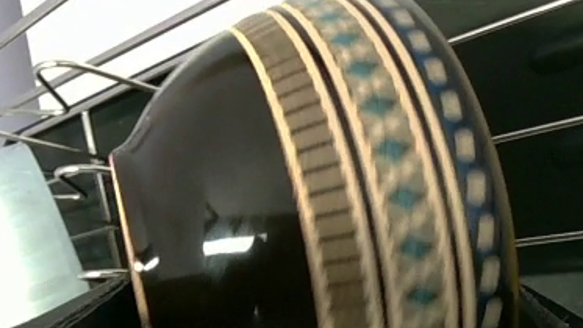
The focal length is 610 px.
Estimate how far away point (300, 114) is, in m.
0.103
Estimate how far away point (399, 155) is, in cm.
10.2
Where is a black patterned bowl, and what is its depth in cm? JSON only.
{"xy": [321, 235], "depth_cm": 10.0}
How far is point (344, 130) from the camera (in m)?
0.102
